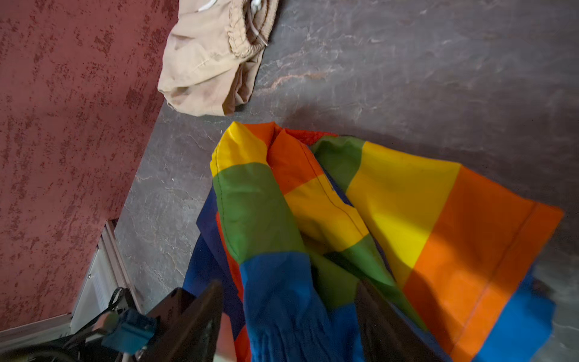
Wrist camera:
lateral and vertical TCP move to the beige shorts @ (x=214, y=49) (cm) = 10 to the left / 11 up
fingertip approach distance the beige shorts @ (x=214, y=49) (cm) = 29
